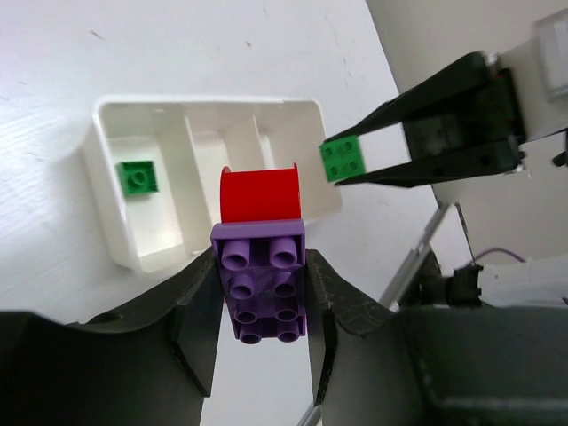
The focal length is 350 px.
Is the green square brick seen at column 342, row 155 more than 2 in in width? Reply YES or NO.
NO.
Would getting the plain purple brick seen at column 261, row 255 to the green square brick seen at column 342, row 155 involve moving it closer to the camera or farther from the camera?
Farther.
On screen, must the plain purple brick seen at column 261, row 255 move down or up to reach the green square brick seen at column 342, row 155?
Up.
